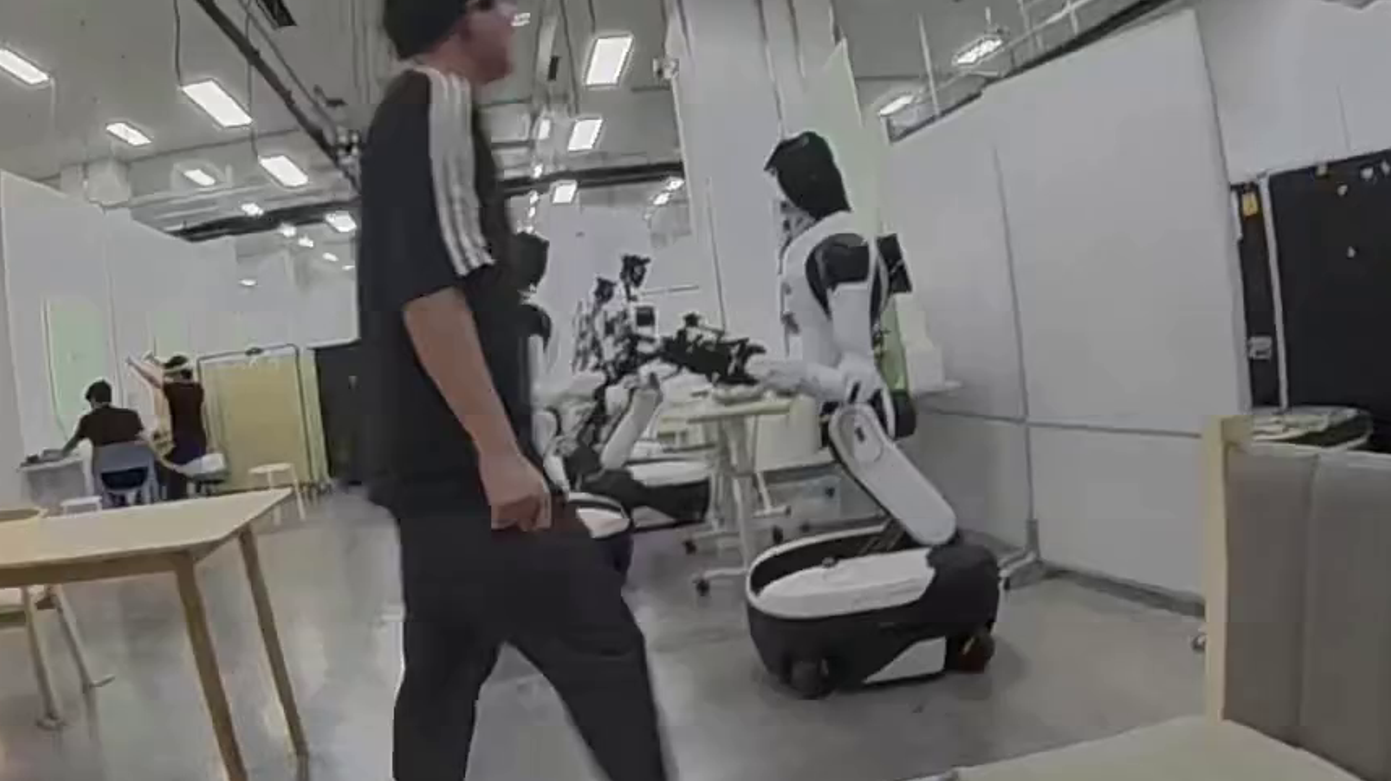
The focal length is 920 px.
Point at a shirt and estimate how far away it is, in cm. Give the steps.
Location: (433, 195)
Opposite edges: (357, 290), (512, 283)
Span in pixels = √((512 − 357)² + (290 − 283)²) = 155 px
Real span ≈ 22.8 cm
Distance from the camera = focal length × real span ÷ span in pixels = 920 × 22.8 ÷ 155 = 135.3 cm
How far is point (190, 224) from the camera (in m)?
7.817
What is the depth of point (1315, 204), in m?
3.072
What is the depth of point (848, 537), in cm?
263.0
